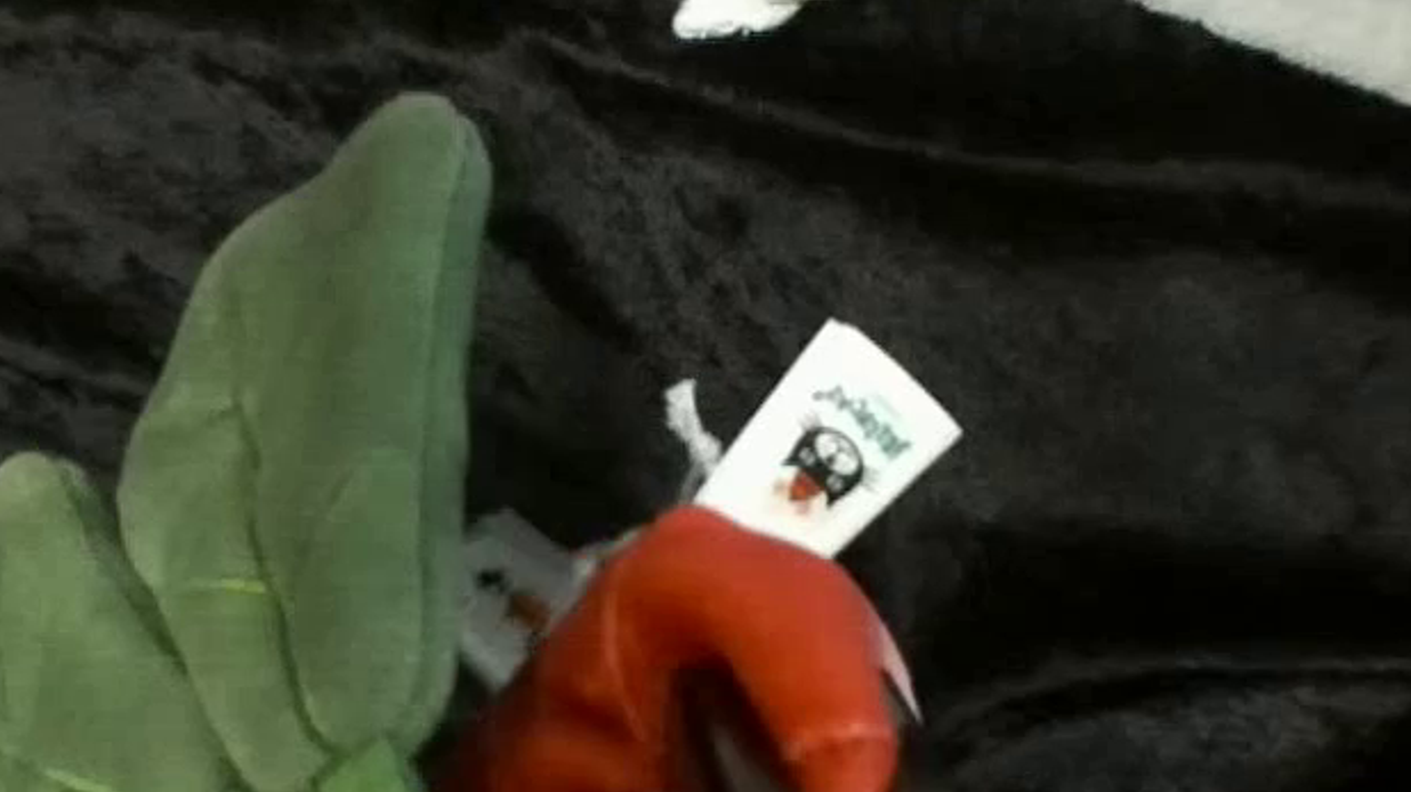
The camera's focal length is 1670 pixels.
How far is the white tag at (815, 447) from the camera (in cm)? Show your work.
Physical size ≈ 2.7 cm
Edge pixels: (764, 404), (885, 505)
Apparent size = sqrt((885 - 764)^2 + (505 - 404)^2) = 158 px
Depth = focal length * physical size / apparent size = 1670 * 2.7 / 158 = 28.5 cm
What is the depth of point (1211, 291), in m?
0.270
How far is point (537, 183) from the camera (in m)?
0.277
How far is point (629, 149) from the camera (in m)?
0.274
